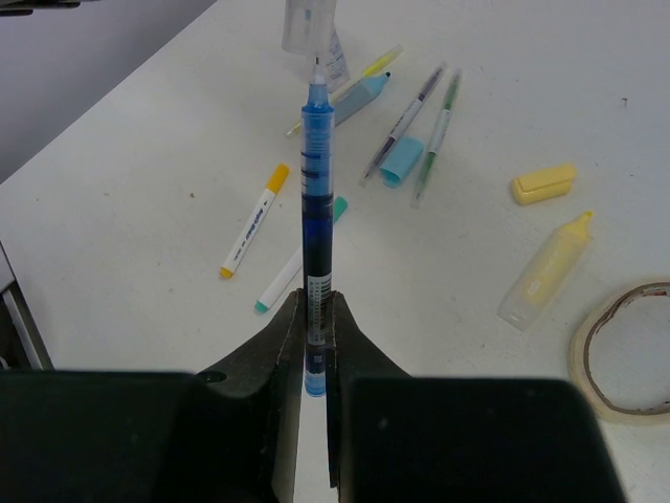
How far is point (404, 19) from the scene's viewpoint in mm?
448

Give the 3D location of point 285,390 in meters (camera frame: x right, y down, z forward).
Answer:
(-0.012, 0.031, 0.096)

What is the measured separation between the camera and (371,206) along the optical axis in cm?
36.5

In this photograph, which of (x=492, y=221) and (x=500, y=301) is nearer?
(x=500, y=301)

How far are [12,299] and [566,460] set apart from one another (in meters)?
0.563

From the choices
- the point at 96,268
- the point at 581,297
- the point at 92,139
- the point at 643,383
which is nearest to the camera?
the point at 643,383

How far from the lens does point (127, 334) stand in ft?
1.258

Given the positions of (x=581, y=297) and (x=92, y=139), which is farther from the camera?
(x=92, y=139)

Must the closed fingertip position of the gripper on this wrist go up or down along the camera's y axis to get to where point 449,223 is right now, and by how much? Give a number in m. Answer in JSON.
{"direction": "up", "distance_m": 0.044}

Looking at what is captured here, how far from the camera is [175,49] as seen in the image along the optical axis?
0.546 m

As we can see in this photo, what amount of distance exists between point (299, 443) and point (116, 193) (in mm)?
349

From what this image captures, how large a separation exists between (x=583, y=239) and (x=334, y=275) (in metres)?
0.190

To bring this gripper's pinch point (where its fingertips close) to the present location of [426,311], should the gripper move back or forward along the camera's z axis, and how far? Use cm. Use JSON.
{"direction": "forward", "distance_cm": 16.6}

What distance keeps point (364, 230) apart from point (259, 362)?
0.280 metres

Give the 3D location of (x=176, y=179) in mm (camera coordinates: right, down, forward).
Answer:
(-174, -85, 447)

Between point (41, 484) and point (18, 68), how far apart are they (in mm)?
662

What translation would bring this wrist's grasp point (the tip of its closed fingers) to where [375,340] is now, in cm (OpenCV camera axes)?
(3.7, 4.7, 16.8)

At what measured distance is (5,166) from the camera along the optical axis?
0.568 metres

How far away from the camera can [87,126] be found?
533 millimetres

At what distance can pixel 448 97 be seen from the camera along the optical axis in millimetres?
387

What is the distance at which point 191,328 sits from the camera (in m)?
0.367

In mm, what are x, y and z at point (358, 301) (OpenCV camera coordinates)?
(19, 35, 334)

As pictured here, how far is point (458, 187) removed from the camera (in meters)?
0.350

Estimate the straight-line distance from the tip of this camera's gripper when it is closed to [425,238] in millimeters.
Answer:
209

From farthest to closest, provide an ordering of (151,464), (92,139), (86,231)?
1. (92,139)
2. (86,231)
3. (151,464)

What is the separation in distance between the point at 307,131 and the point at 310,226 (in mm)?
28

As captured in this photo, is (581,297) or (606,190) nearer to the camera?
(581,297)
